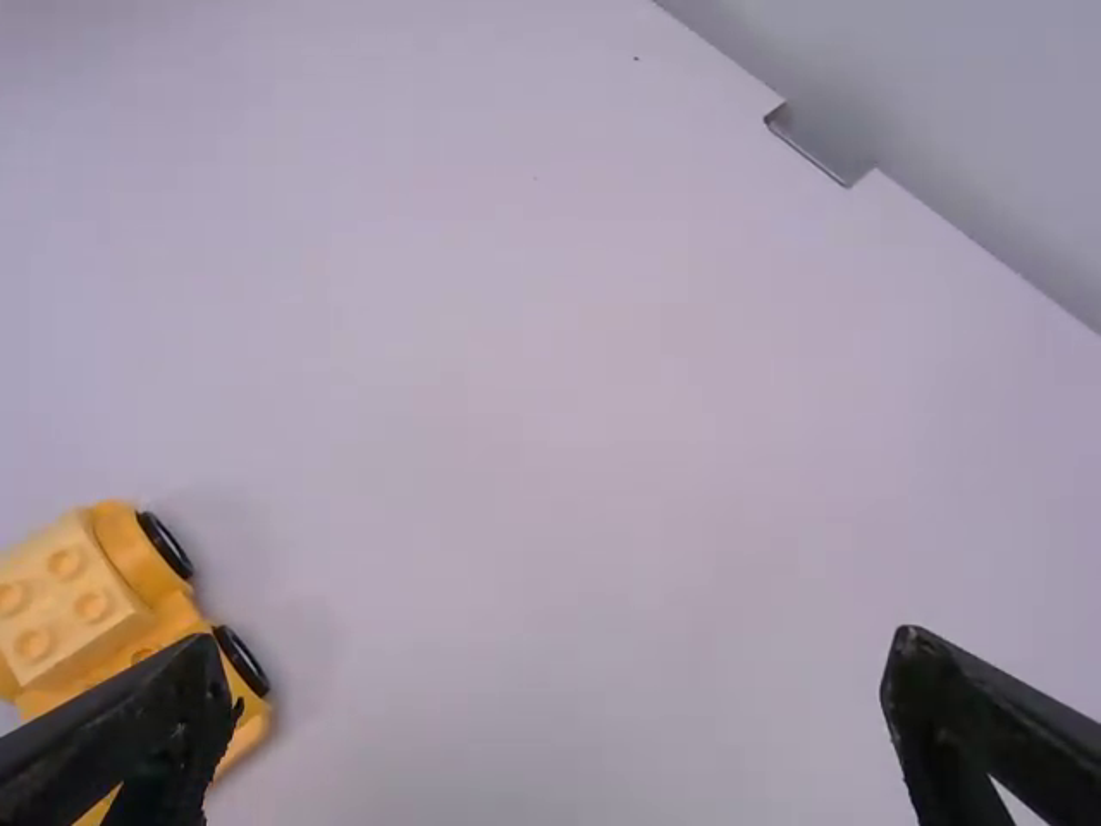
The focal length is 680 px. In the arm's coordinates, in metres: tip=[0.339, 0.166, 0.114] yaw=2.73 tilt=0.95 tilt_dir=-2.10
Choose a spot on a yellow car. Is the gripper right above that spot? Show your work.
Yellow car: at (131, 548)
Spot straight below the gripper: (489, 730)
Offset right in the picture ≈ -0.114 m
Offset up in the picture ≈ 0.048 m
Picture right, in the arm's axes = (cos(yaw), sin(yaw)) = (cos(2.73), sin(2.73)) = (-0.916, 0.400)
Picture up, in the arm's axes = (-sin(yaw), cos(yaw)) = (-0.400, -0.916)
Move = offset right × picture right + offset up × picture up = -0.114 × (-0.916, 0.400) + 0.048 × (-0.400, -0.916) = (0.085, -0.090) m
Goal = tip + move = (0.339, 0.166) + (0.085, -0.090) = (0.424, 0.076) m
Distance to move = √(0.085² + (-0.090)²) = 0.124 m
Lined up (within 0.02 m)? 0.124 ≥ 0.02, so no
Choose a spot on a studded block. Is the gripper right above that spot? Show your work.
Studded block: at (61, 603)
Spot straight below the gripper: (489, 730)
Offset right in the picture ≈ -0.125 m
Offset up in the picture ≈ 0.029 m
Picture right, in the arm's axes = (cos(yaw), sin(yaw)) = (cos(2.73), sin(2.73)) = (-0.916, 0.400)
Picture up, in the arm's axes = (-sin(yaw), cos(yaw)) = (-0.400, -0.916)
Move = offset right × picture right + offset up × picture up = -0.125 × (-0.916, 0.400) + 0.029 × (-0.400, -0.916) = (0.103, -0.077) m
Goal = tip + move = (0.339, 0.166) + (0.103, -0.077) = (0.442, 0.089) m
Distance to move = √(0.103² + (-0.077)²) = 0.129 m
Lined up (within 0.02 m)? 0.129 ≥ 0.02, so no
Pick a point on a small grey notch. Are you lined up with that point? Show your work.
Small grey notch: at (812, 154)
Spot straight below the gripper: (489, 730)
Offset right in the picture ≈ 0.170 m
Offset up in the picture ≈ 0.298 m
Picture right, in the arm's axes = (cos(yaw), sin(yaw)) = (cos(2.73), sin(2.73)) = (-0.916, 0.400)
Picture up, in the arm's axes = (-sin(yaw), cos(yaw)) = (-0.400, -0.916)
Move = offset right × picture right + offset up × picture up = 0.170 × (-0.916, 0.400) + 0.298 × (-0.400, -0.916) = (-0.275, -0.205) m
Goal = tip + move = (0.339, 0.166) + (-0.275, -0.205) = (0.064, -0.039) m
Distance to move = √((-0.275)² + (-0.205)²) = 0.343 m
Lined up (within 0.02 m)? 0.343 ≥ 0.02, so no
